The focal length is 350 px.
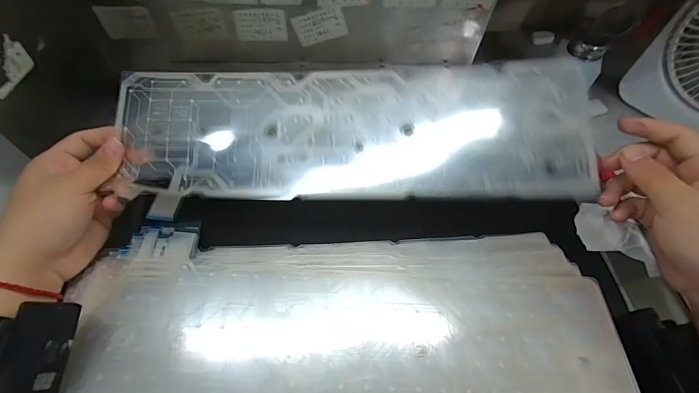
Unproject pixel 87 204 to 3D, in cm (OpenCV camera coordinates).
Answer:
(-21.3, 0.6, 27.9)

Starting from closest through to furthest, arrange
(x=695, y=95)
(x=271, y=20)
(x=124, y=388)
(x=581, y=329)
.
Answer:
(x=124, y=388)
(x=581, y=329)
(x=271, y=20)
(x=695, y=95)

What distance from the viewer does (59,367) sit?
233mm

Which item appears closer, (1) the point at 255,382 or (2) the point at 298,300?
(1) the point at 255,382

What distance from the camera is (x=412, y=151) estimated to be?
12.35 inches

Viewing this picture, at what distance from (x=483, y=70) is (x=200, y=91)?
267 mm

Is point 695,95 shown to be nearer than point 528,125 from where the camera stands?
No

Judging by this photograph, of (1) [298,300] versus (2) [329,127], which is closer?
(1) [298,300]

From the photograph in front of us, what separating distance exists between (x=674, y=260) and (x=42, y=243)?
1.540ft

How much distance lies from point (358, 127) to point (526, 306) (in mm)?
213

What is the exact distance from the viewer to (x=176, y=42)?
409mm

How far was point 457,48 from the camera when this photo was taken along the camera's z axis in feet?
1.444

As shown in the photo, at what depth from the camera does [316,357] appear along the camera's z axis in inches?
10.49

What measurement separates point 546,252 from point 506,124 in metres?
0.135

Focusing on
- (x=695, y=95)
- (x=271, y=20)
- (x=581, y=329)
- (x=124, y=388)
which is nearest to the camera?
(x=124, y=388)

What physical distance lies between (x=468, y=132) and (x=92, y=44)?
1.469 ft

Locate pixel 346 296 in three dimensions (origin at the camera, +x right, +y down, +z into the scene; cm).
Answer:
(-0.2, 8.4, 29.2)

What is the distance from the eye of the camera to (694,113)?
444 millimetres

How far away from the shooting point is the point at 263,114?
0.322 meters

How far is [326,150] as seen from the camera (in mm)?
315

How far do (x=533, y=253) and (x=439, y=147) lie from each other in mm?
143

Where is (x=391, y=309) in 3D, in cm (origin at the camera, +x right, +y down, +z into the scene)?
(3.5, 9.4, 28.9)

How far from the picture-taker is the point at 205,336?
0.271m
